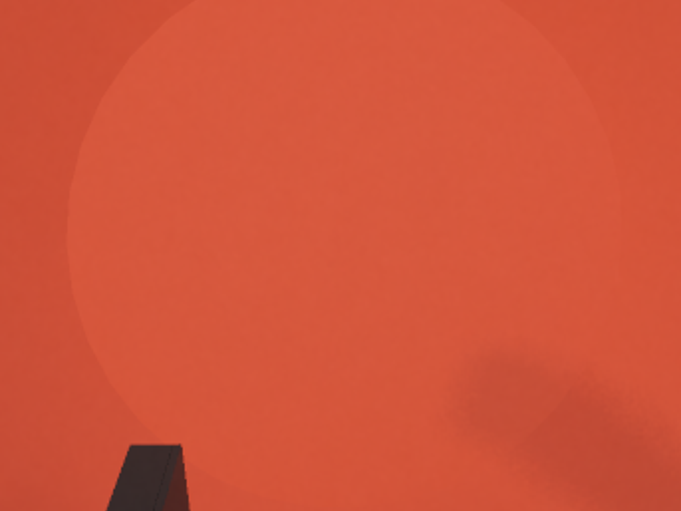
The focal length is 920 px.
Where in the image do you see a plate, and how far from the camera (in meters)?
[328,203], 0.138 meters

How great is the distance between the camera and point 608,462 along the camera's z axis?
0.466ft

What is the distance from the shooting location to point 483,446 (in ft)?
0.478

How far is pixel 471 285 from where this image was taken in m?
0.142

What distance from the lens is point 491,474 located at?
146 mm

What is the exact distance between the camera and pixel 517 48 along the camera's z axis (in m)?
0.137

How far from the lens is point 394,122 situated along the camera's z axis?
0.137 m

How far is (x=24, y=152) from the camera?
0.427 feet

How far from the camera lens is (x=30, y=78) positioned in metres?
0.127
